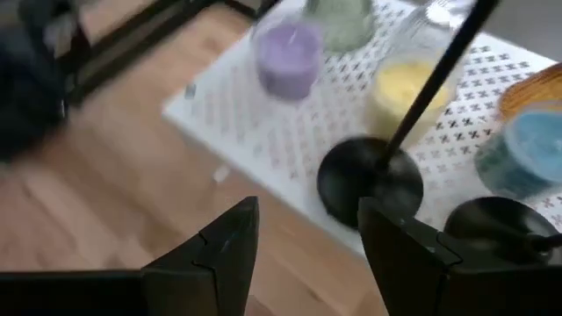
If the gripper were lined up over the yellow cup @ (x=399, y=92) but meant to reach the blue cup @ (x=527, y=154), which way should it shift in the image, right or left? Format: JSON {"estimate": "right"}
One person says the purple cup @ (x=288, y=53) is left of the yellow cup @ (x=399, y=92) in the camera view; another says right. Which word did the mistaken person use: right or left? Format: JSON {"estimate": "right"}
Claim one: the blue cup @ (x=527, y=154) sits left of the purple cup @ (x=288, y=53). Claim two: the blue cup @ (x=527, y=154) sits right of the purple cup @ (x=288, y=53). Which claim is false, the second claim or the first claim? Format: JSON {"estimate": "the first claim"}
